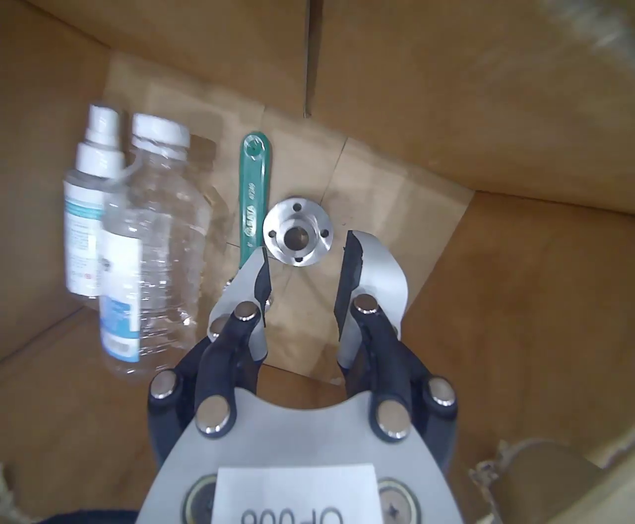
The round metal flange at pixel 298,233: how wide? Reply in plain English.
Around 53mm across.

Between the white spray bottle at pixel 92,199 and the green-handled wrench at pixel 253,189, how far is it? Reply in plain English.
Approximately 104mm.

